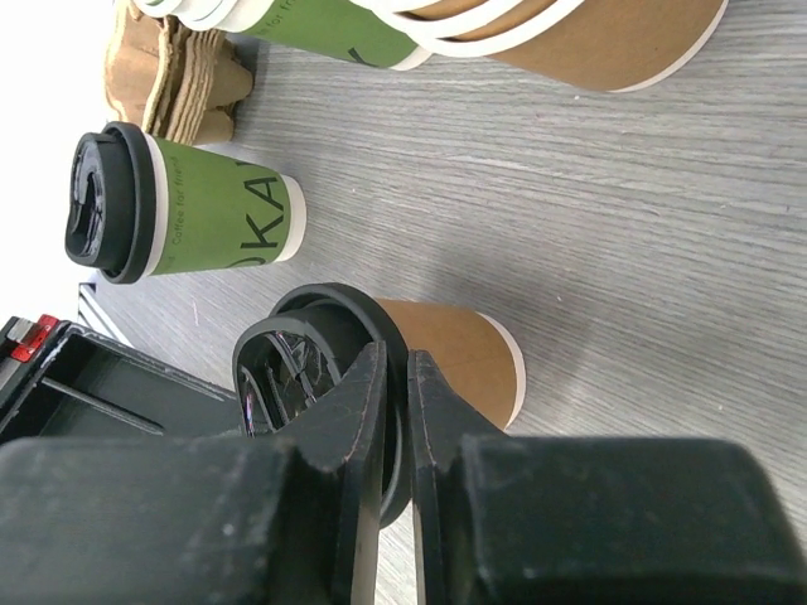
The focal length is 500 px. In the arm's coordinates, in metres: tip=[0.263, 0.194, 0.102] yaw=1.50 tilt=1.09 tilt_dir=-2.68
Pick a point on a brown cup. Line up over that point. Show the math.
Brown cup: at (477, 356)
Going straight down, the gripper lands at: (399, 361)
Offset right in the picture ≈ -0.010 m, ignoring height (the point only appears right of the landing spot because of the viewpoint)
Offset up in the picture ≈ -0.004 m
Picture right, in the arm's axes = (cos(yaw), sin(yaw)) = (cos(1.50), sin(1.50)) = (0.071, 0.997)
Picture up, in the arm's axes = (-sin(yaw), cos(yaw)) = (-0.997, 0.071)
Move = offset right × picture right + offset up × picture up = -0.010 × (0.071, 0.997) + (-0.004) × (-0.997, 0.071) = (0.003, -0.010) m
Goal = tip + move = (0.263, 0.194) + (0.003, -0.010) = (0.266, 0.184) m
Distance to move = √(0.003² + (-0.010)²) = 0.010 m
Lined up to begin with (within 0.02 m)? 0.010 < 0.02, so yes
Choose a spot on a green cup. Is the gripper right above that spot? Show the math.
Green cup: at (160, 207)
Going straight down, the gripper lands at: (399, 361)
Offset right in the picture ≈ -0.160 m
Offset up in the picture ≈ 0.066 m
Picture right, in the arm's axes = (cos(yaw), sin(yaw)) = (cos(1.50), sin(1.50)) = (0.071, 0.997)
Picture up, in the arm's axes = (-sin(yaw), cos(yaw)) = (-0.997, 0.071)
Move = offset right × picture right + offset up × picture up = -0.160 × (0.071, 0.997) + 0.066 × (-0.997, 0.071) = (-0.077, -0.155) m
Goal = tip + move = (0.263, 0.194) + (-0.077, -0.155) = (0.186, 0.039) m
Distance to move = √((-0.077)² + (-0.155)²) = 0.173 m
Lined up (within 0.02 m)? 0.173 ≥ 0.02, so no
